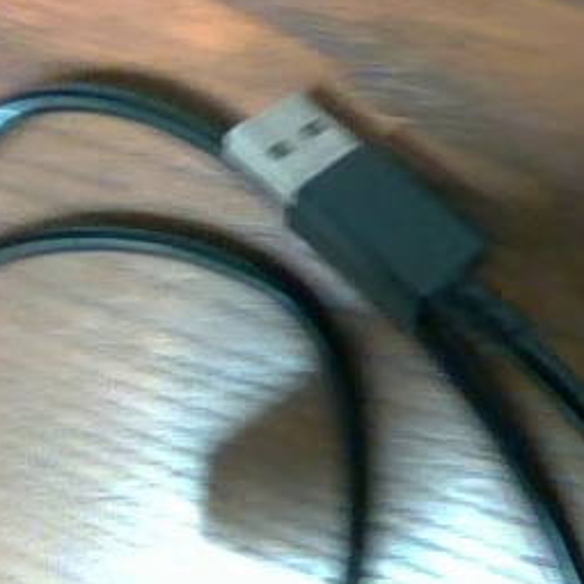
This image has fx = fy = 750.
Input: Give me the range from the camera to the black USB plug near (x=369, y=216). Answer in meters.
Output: Roughly 0.095 meters.
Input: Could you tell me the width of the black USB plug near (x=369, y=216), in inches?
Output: I'd put it at 0.6 inches.
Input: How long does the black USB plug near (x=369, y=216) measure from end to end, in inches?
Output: I'd put the black USB plug near (x=369, y=216) at 1.4 inches.
